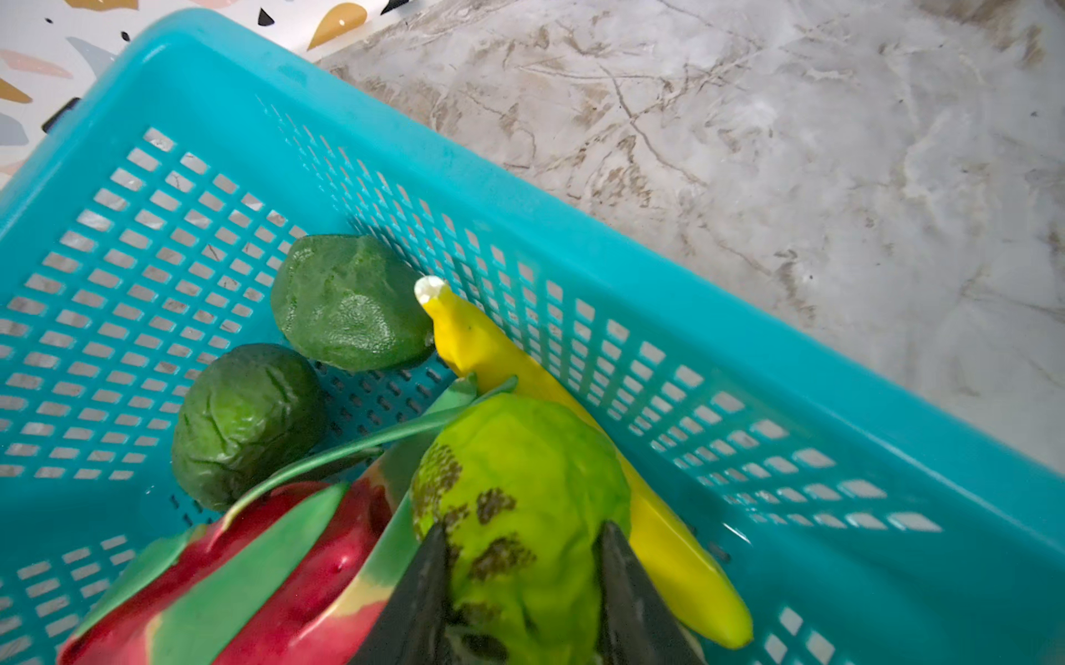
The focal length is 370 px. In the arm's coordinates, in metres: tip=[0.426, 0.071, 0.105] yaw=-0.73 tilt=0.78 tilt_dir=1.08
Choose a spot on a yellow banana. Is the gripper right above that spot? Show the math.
Yellow banana: pixel (475, 347)
Where the gripper would land: (520, 541)
Error right in the image ≈ -0.031 m
Error up in the image ≈ 0.060 m
Image right, in the arm's axes = (cos(yaw), sin(yaw)) = (cos(-0.73), sin(-0.73)) = (0.745, -0.667)
Image up, in the arm's axes = (-sin(yaw), cos(yaw)) = (0.667, 0.745)
Move = error right * image right + error up * image up = -0.031 * (0.745, -0.667) + 0.060 * (0.667, 0.745) = (0.017, 0.065) m
Target = tip + move = (0.426, 0.071) + (0.017, 0.065) = (0.443, 0.136) m
Length of the move = sqrt(0.017^2 + 0.065^2) = 0.067 m
Lined up (within 0.02 m)? 0.067 >= 0.02, so no
